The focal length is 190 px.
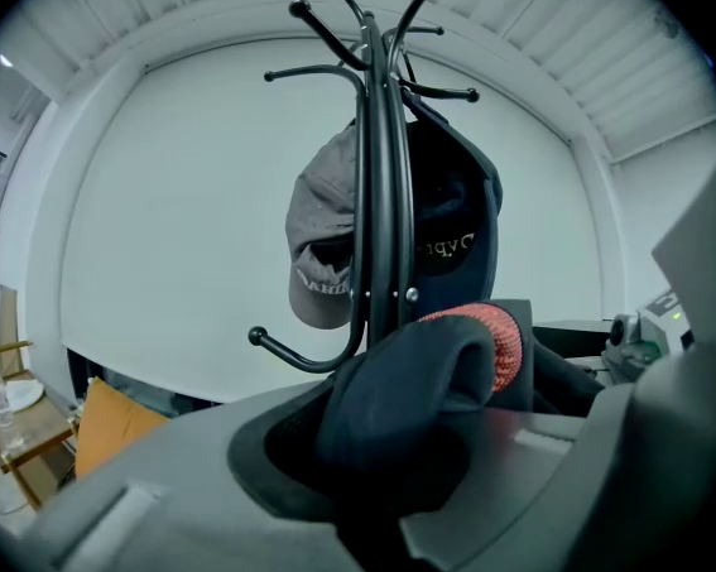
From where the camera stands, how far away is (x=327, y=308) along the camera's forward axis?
0.235 meters

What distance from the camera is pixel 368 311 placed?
158 mm

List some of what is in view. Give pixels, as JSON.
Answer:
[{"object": "red cuff", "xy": [507, 345]}]

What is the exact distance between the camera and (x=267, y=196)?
1.629 feet

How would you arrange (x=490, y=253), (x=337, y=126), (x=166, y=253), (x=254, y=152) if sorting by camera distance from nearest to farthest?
(x=490, y=253) → (x=166, y=253) → (x=254, y=152) → (x=337, y=126)

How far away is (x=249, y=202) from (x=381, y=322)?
21.73 inches

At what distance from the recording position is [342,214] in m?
0.191

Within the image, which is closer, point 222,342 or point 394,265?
point 394,265

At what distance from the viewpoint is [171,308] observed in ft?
1.374

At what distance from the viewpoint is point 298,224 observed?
0.177 metres

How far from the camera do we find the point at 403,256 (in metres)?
0.139

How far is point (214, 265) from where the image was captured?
456mm

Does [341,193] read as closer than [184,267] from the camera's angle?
Yes

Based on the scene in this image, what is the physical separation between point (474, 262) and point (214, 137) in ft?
2.815

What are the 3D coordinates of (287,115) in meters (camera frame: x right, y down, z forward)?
(-0.242, -0.621, 0.524)

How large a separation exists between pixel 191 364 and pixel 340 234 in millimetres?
600

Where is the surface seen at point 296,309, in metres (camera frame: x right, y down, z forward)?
(-0.092, 0.036, 0.274)

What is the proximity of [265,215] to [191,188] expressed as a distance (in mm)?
299
